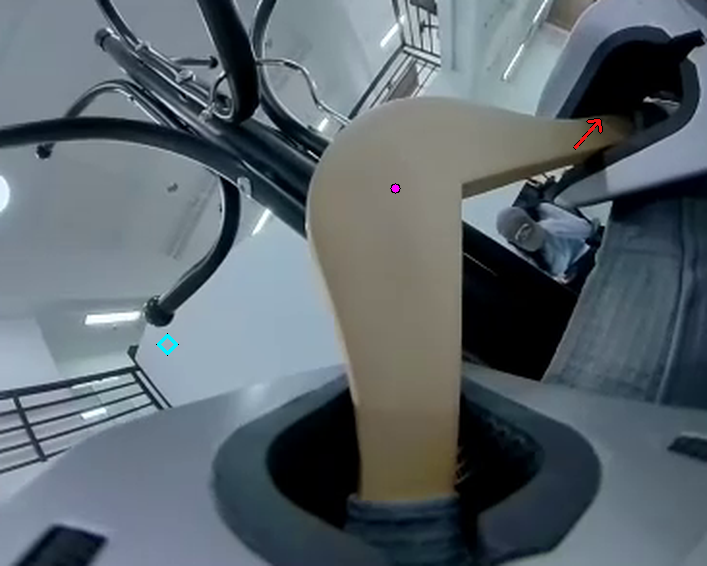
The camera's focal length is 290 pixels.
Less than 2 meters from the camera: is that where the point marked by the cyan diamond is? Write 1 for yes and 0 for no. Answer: 0
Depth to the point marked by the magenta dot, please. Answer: 0.09 meters
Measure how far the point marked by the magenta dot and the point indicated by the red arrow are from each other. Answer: 0.12 meters
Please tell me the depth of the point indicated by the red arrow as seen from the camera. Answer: 0.10 meters
